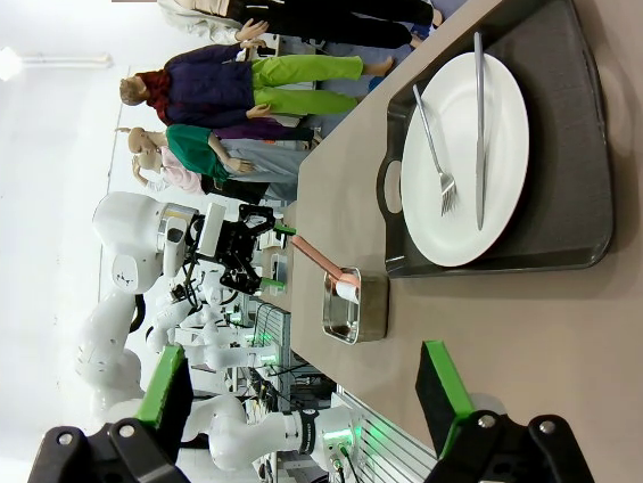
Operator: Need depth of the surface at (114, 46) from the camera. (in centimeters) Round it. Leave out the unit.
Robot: 391
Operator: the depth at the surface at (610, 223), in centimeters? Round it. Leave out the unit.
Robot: 27
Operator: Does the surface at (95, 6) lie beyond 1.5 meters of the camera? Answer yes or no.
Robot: yes
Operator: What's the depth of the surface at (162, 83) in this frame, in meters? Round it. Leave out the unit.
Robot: 2.16
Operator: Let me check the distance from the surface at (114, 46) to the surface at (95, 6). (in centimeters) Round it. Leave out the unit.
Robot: 57
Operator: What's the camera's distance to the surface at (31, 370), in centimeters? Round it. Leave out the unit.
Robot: 354
